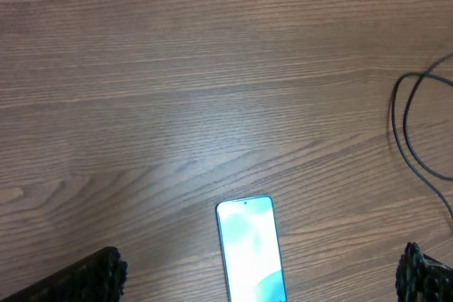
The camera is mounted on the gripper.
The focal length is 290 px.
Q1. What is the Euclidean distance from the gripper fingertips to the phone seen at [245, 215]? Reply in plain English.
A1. The phone sits 28.7 cm from the gripper's fingertips.

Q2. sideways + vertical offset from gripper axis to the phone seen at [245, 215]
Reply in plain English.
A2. Move 2.6 cm to the left and 15.8 cm down.

